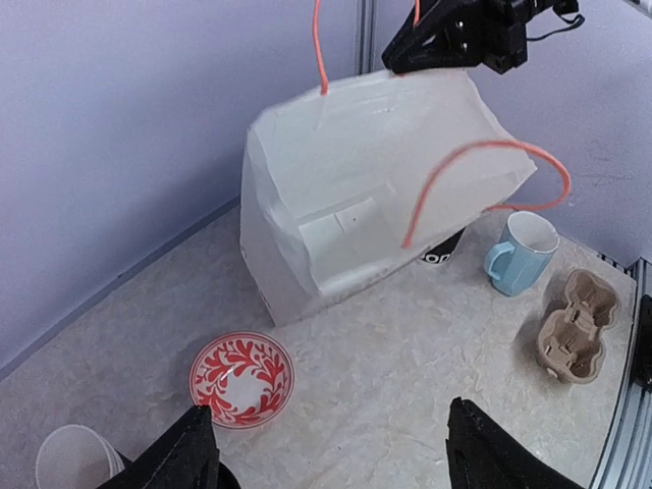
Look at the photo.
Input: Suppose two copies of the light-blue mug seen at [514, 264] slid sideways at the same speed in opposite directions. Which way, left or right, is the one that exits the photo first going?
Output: Right
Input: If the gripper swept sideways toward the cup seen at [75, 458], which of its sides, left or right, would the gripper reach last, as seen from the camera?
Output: Left
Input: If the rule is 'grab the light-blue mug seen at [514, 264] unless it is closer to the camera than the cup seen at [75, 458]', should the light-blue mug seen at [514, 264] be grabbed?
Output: Yes
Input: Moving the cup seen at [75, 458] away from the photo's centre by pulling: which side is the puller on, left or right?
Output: Left
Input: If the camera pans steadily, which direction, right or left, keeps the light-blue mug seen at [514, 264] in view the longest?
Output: Right
